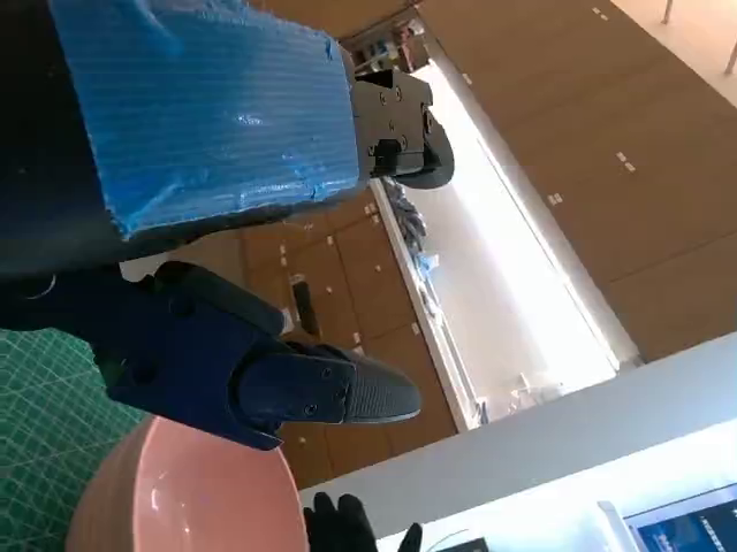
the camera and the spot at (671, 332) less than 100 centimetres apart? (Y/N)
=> N
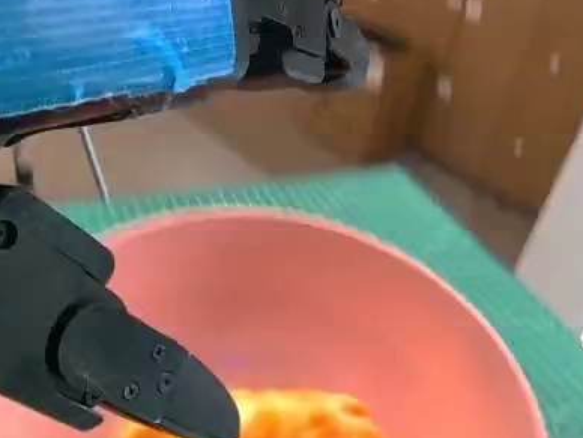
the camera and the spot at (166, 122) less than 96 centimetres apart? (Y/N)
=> N
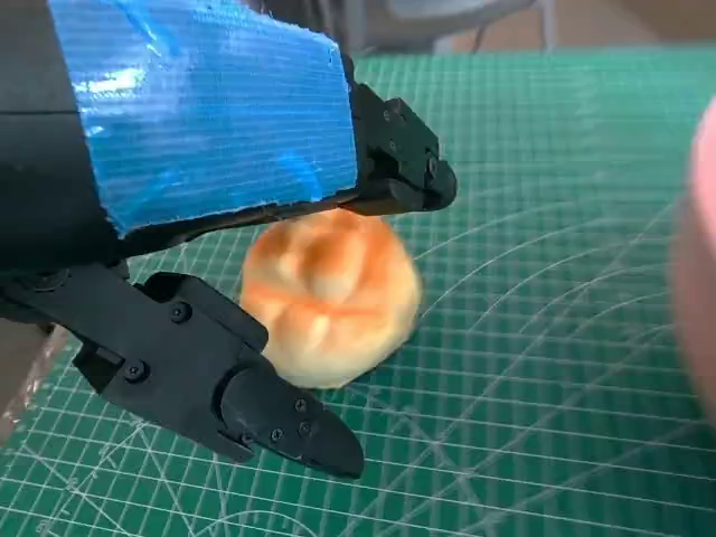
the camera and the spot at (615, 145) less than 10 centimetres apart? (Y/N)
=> N
